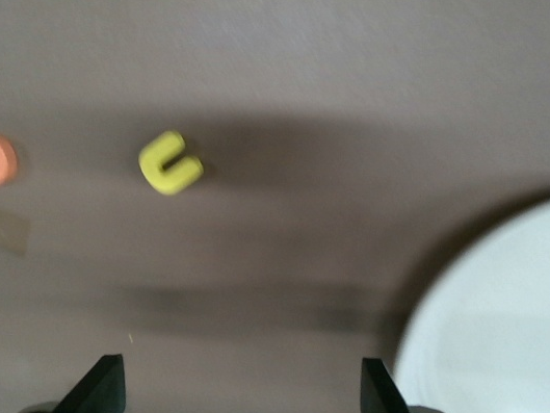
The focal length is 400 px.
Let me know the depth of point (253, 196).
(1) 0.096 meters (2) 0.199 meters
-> (2)
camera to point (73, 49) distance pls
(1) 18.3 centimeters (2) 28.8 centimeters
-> (1)
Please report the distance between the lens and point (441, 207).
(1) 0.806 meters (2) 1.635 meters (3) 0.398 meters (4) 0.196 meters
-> (4)
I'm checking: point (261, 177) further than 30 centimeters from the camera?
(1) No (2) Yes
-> (1)
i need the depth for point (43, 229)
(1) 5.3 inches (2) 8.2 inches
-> (2)
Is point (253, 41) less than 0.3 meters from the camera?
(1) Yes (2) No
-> (1)
